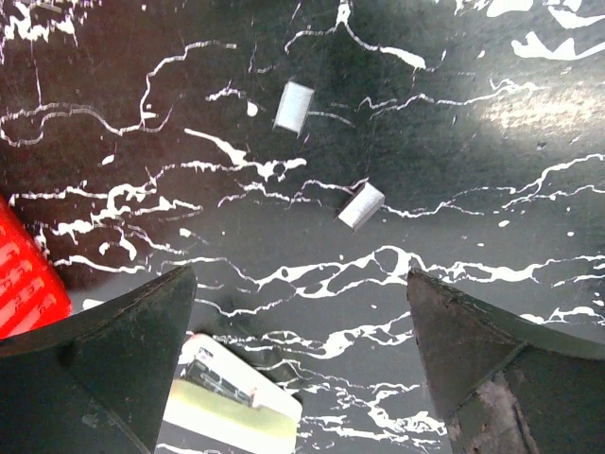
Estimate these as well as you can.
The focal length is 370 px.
Question: is the camera less than 20 cm away from the surface at 83,231
Answer: Nope.

Question: Measure how much further back the surface at 120,147 is relative to the surface at 571,240. Measure in cm.
Answer: 3.0 cm.

Question: Which one is closer to the lens, the surface at 573,296 or the surface at 328,408, in this image?
Answer: The surface at 573,296.

Question: How far does the camera sit from the surface at 402,428 (cm)?
Answer: 27.8 cm.

Question: Work out how far the surface at 206,116 is from the camera's viewpoint. Measure in cm.
Answer: 18.3 cm.

